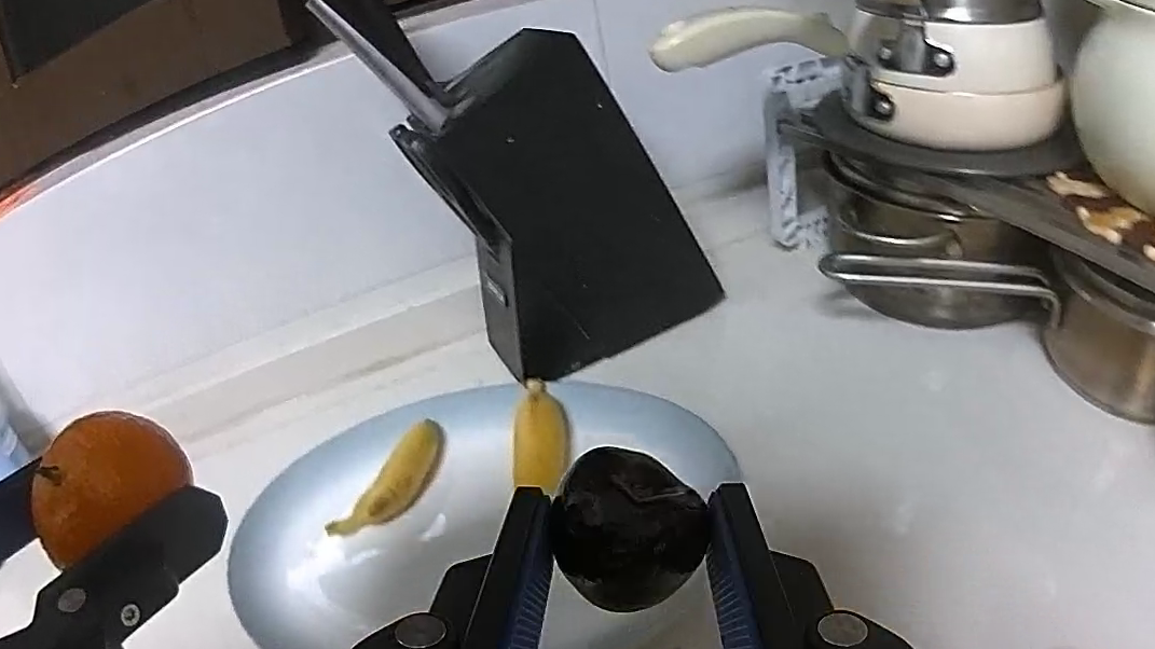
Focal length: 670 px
- required jaw opening for the dark wrinkled round fruit: 0.028 meters
- the small banana at (411, 466) to the plate at (308, 593) straight line: 0.104 meters
- farther item, the small banana at (411, 466) vs the dark wrinkled round fruit: the small banana
